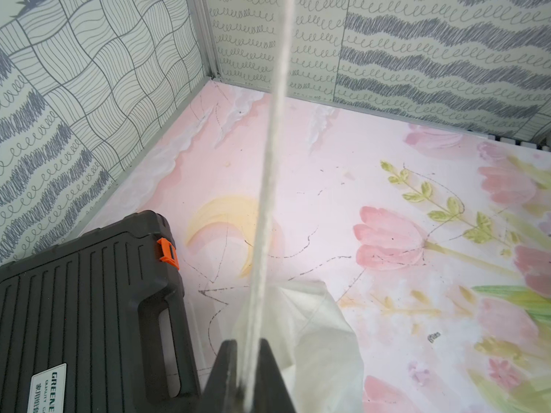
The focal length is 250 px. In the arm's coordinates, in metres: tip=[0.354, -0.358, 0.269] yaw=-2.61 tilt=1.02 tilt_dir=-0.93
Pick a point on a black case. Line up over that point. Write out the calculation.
Black case: at (71, 306)
Where the gripper would land: (282, 368)
Error right in the picture: about -0.256 m
Error up in the picture: about 0.064 m
Picture right, in the arm's axes = (cos(yaw), sin(yaw)) = (cos(-2.61), sin(-2.61)) = (-0.862, -0.507)
Picture up, in the arm's axes = (-sin(yaw), cos(yaw)) = (0.507, -0.862)
Move = error right * picture right + error up * picture up = -0.256 * (-0.862, -0.507) + 0.064 * (0.507, -0.862) = (0.253, 0.075) m
Target = tip + move = (0.354, -0.358) + (0.253, 0.075) = (0.607, -0.283) m
Length of the move = sqrt(0.253^2 + 0.075^2) = 0.264 m
Already lined up (within 0.02 m)? 0.264 >= 0.02, so no
